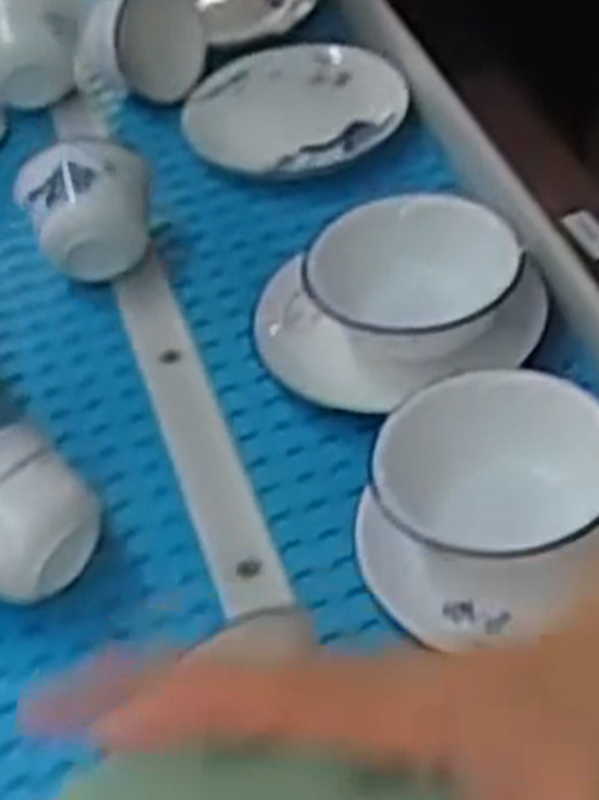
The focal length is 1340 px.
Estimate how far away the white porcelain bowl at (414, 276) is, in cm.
69.7
